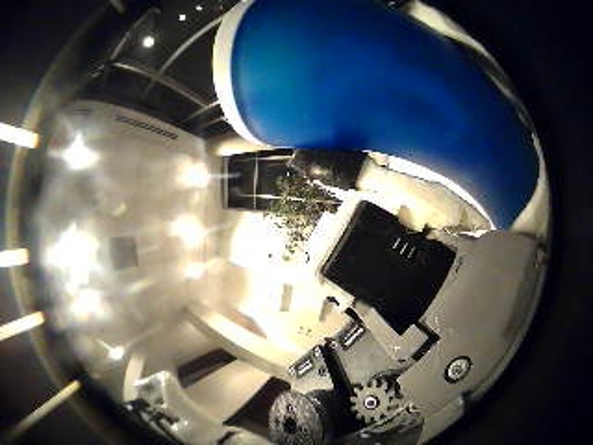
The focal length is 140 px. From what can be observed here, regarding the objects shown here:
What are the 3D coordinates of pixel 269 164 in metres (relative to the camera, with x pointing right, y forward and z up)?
(-0.651, 3.413, 1.407)

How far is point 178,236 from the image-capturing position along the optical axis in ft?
8.699

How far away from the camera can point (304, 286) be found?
9.930 feet

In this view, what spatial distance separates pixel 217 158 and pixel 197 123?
43.87 inches

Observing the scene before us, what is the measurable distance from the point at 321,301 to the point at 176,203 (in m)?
3.964

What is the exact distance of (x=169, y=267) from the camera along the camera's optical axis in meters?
2.415

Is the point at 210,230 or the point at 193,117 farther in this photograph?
the point at 210,230

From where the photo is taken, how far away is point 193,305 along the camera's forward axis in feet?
9.487

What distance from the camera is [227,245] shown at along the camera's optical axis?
3.664 metres

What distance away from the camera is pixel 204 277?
10.792 ft

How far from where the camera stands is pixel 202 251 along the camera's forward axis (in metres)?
3.253

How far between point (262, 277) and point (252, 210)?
1.701m

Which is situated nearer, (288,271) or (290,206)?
(290,206)

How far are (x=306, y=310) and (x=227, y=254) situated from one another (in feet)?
8.408

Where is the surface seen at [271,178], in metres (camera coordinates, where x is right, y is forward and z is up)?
(-0.591, 3.407, 1.008)

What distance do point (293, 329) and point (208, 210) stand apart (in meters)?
3.757

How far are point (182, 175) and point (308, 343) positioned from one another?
4.990m

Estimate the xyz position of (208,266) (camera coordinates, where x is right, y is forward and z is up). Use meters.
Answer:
(-2.392, 3.399, -1.288)

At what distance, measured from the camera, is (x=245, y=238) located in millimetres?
3506

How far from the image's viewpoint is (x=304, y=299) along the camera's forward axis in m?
3.024

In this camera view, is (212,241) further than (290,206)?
Yes
